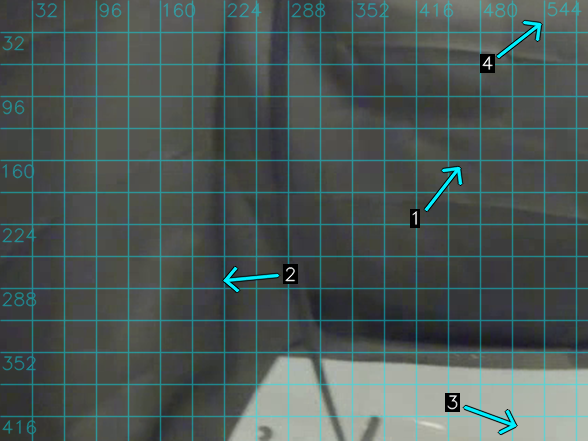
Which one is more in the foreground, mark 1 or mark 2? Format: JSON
{"answer": "mark 1"}
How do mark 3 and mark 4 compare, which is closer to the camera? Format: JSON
{"answer": "mark 4"}
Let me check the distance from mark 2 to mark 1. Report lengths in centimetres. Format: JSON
{"answer_cm": 68.5}
